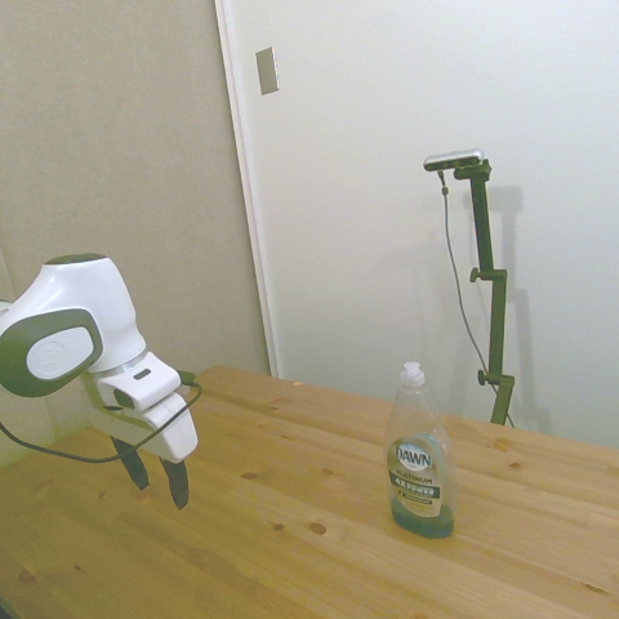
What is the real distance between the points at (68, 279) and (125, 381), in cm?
13.3
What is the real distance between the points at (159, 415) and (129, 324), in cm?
11.4
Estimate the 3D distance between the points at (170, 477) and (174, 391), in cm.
12.3
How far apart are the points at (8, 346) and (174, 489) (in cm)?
28.1
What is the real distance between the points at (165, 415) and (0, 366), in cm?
17.9
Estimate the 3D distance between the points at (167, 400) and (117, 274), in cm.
15.9
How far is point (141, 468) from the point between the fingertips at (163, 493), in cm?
4.9
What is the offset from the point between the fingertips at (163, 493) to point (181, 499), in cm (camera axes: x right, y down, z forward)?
3.3, -0.5, -3.7
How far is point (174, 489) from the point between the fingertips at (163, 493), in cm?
6.4
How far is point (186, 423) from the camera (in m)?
0.60
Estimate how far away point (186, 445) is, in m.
0.60
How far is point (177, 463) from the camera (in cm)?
64.5
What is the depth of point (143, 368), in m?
0.61
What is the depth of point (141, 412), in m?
0.59
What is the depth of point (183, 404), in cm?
60.5
